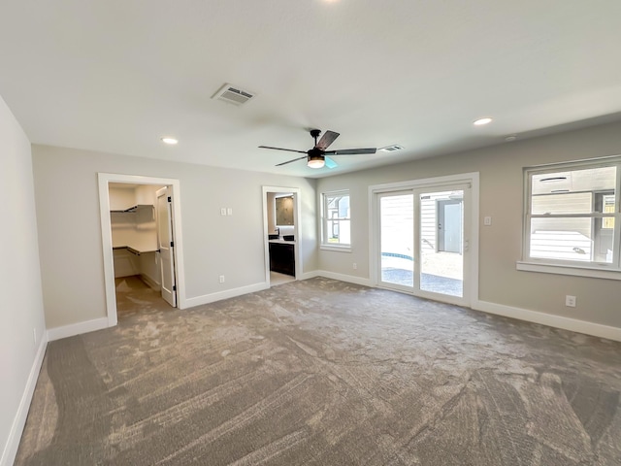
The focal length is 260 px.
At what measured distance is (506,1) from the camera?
123 centimetres

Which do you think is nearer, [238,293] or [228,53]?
[228,53]

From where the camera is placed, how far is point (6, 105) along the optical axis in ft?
6.81

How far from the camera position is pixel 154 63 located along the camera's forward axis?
162 cm

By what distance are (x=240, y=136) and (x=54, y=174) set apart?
2.37 meters

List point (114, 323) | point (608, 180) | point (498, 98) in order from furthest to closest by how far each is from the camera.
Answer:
point (114, 323) → point (608, 180) → point (498, 98)

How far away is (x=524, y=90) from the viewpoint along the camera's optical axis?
2.09m

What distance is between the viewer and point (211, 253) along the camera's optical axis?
460cm

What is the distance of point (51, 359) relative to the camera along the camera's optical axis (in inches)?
108

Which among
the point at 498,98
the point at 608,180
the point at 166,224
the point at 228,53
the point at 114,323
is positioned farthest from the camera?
the point at 166,224

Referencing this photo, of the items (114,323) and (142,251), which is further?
(142,251)

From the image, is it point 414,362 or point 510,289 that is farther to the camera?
point 510,289

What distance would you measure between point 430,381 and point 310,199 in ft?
14.8

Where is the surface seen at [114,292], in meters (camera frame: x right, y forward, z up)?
(-2.72, 3.64, -0.83)

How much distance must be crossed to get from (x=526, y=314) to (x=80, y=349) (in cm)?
551

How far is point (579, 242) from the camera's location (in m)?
3.23

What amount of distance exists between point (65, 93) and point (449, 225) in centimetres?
474

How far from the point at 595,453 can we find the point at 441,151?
3493mm

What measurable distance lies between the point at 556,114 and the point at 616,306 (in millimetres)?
2261

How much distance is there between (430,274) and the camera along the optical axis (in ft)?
15.0

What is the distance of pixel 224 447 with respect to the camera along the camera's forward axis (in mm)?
1641

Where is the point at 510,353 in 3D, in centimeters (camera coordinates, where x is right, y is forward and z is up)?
(201, 265, -121)

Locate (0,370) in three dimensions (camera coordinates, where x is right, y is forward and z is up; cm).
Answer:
(-183, 156, -81)
